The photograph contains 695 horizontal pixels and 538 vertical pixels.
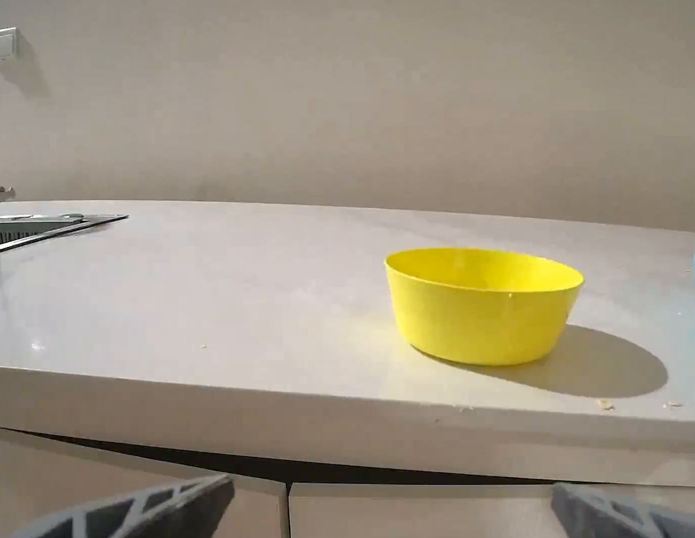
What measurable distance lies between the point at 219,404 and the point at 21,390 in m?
0.115

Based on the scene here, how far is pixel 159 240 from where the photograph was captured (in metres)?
0.616

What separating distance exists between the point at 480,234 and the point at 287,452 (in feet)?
1.926

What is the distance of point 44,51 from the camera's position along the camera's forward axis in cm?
117.9

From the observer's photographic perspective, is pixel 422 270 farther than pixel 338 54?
No

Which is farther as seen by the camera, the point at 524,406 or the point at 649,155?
the point at 649,155

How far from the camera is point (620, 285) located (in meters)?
0.469

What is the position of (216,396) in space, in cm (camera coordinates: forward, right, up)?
(23.4, -6.5, -6.0)

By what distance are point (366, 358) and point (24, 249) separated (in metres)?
0.501

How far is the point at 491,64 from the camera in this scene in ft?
3.534

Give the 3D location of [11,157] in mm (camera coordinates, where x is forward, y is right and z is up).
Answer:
(1249, -868, 305)

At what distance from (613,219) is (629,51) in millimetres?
377

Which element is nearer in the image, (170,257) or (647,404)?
(647,404)

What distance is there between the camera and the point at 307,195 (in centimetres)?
119.1

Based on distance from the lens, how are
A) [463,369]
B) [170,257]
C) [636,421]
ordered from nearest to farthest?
[636,421], [463,369], [170,257]

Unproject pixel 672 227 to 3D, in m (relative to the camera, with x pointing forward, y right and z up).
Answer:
(1.105, 0.781, 0.119)

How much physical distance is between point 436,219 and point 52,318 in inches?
26.96

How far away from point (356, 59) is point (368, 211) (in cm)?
36.8

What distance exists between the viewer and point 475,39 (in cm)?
107.0

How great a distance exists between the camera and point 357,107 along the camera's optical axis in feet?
3.718

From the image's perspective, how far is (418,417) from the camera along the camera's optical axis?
0.721 feet

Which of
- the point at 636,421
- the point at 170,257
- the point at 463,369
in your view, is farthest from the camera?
the point at 170,257

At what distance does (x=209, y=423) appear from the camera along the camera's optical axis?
0.780ft
